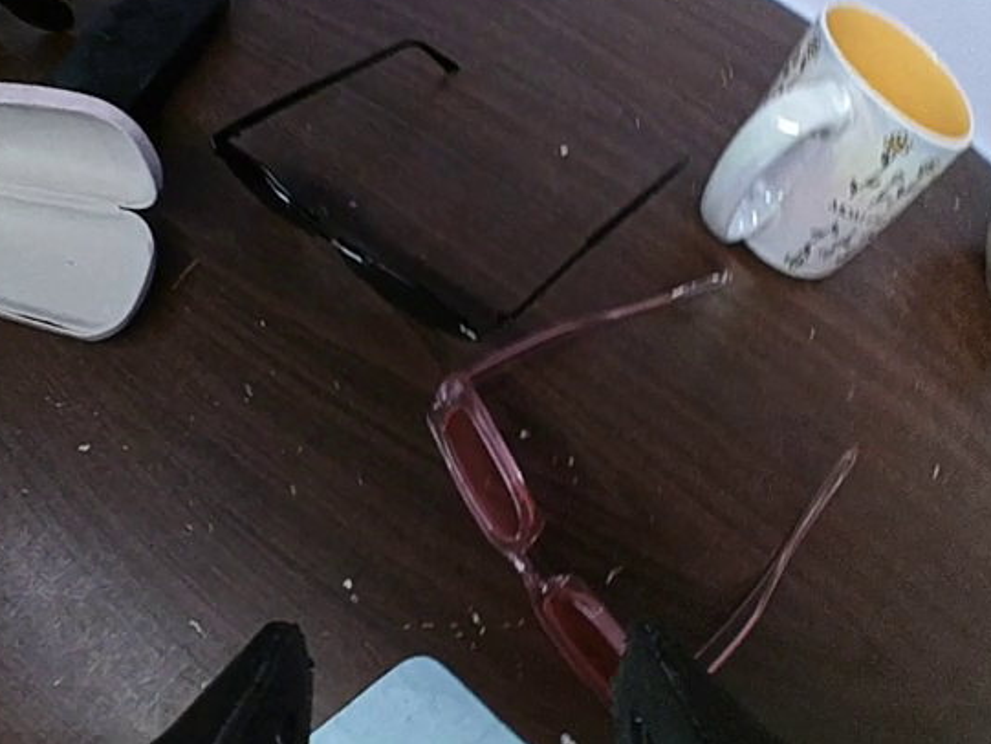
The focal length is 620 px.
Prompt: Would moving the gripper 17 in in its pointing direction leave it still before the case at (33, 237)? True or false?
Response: False

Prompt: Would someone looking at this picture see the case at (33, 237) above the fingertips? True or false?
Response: True

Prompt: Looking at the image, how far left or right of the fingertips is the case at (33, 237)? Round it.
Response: Left: 8 in

